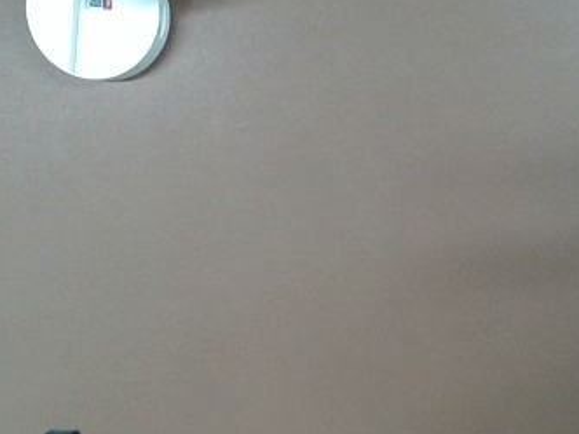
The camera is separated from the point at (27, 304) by 26.8 in.
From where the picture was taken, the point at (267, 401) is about 26.7 in away.
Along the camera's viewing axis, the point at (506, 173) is 24.5 in out.
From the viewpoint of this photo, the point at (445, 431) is 26.4 in away.
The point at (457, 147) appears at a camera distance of 24.4 in.
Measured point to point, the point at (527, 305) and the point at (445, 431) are 6.0 in apart.
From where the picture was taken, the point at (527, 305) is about 25.2 in away.
